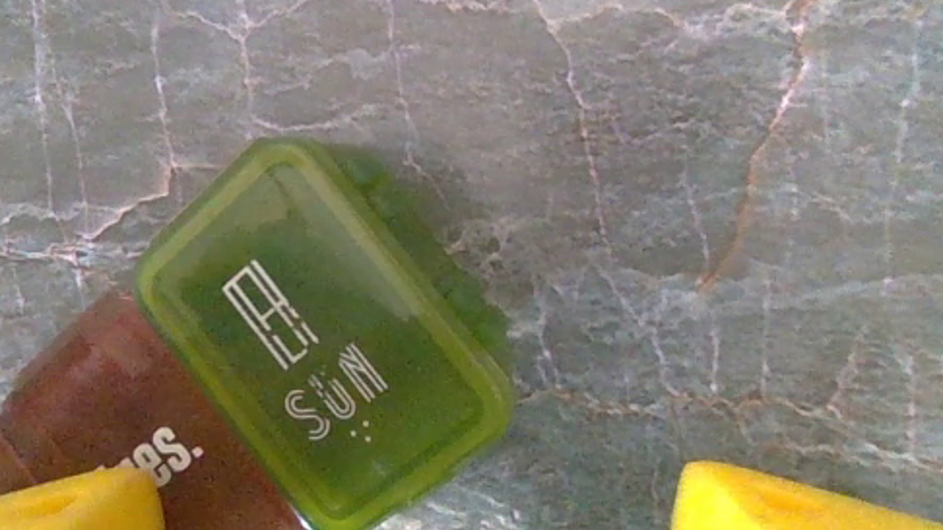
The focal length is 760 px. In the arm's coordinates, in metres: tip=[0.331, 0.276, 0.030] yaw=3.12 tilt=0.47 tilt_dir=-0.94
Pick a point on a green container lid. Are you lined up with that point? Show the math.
Green container lid: at (313, 305)
Going straight down, the gripper lands at: (416, 498)
Offset right in the picture ≈ -0.008 m
Offset up in the picture ≈ 0.026 m
Picture right, in the arm's axes = (cos(yaw), sin(yaw)) = (cos(3.12), sin(3.12)) = (-1.000, 0.022)
Picture up, in the arm's axes = (-sin(yaw), cos(yaw)) = (-0.022, -1.000)
Move = offset right · picture right + offset up · picture up = -0.008 · (-1.000, 0.022) + 0.026 · (-0.022, -1.000) = (0.007, -0.026) m
New position = tip + move = (0.331, 0.276) + (0.007, -0.026) = (0.338, 0.250) m
Length of the move = √(0.007² + (-0.026)²) = 0.027 m
Lined up (within 0.02 m)? 0.027 ≥ 0.02, so no
